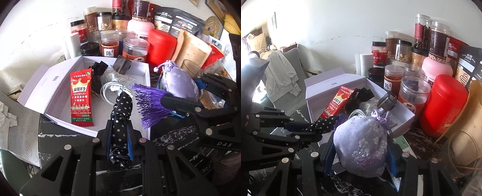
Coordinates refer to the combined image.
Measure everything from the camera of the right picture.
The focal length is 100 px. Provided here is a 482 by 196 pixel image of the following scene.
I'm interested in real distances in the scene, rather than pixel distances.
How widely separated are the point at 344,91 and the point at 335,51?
0.458 m

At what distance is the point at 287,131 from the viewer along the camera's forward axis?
26.5cm

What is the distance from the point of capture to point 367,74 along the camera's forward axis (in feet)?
1.348

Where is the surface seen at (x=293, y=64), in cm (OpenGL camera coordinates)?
(-62.0, 32.5, -77.8)

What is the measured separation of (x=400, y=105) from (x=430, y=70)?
0.136 meters

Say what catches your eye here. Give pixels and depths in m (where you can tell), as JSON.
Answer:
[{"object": "green-white medicine box", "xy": [404, 142], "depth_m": 0.160}, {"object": "purple embroidered pouch", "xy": [361, 142], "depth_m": 0.084}, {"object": "red canister", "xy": [444, 106], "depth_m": 0.171}, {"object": "glass cup", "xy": [461, 152]}]

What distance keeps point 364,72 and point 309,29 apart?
2.280 feet

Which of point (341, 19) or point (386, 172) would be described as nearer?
point (386, 172)

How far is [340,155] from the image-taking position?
0.086 m

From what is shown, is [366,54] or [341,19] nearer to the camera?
[366,54]

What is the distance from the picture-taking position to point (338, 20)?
478 mm

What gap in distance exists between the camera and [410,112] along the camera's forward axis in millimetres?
236

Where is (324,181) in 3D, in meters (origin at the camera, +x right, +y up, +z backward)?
(-0.080, -0.178, -0.158)

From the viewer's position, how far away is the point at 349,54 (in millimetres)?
579

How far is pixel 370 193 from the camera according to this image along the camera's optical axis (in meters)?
0.140

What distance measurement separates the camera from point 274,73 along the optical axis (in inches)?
25.02

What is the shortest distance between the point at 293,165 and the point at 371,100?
0.253m
